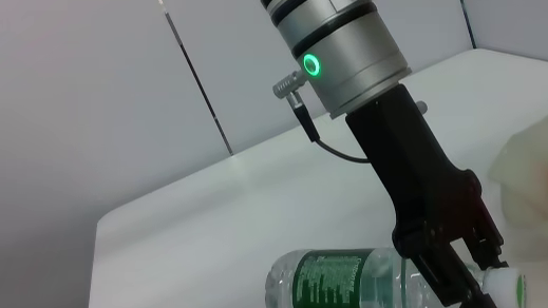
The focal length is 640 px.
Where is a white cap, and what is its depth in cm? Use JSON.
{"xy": [503, 284], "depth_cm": 37.5}
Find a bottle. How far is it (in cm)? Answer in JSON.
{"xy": [348, 294], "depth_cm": 40.9}
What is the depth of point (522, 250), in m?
0.475
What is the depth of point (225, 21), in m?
0.876
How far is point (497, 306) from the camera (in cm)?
37.1
